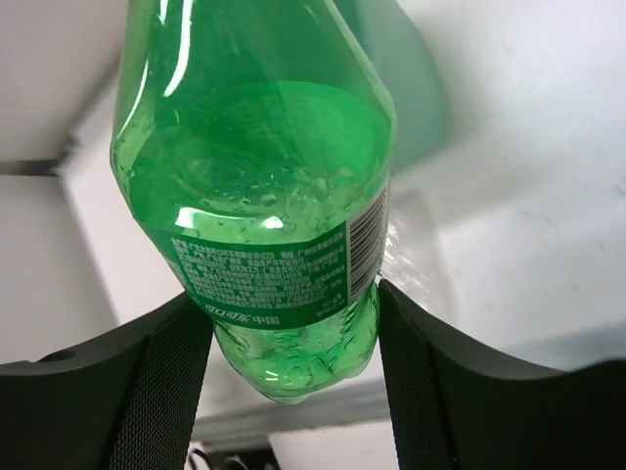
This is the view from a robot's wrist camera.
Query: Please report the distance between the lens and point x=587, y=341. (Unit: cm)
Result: 41.9 centimetres
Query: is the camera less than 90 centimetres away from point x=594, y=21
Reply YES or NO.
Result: YES
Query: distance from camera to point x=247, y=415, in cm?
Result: 73.2 centimetres
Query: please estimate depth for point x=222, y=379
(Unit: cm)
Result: 74.7 centimetres
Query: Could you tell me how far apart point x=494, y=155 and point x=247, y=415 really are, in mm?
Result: 621 millimetres
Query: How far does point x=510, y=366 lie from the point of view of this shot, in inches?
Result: 2.6 inches
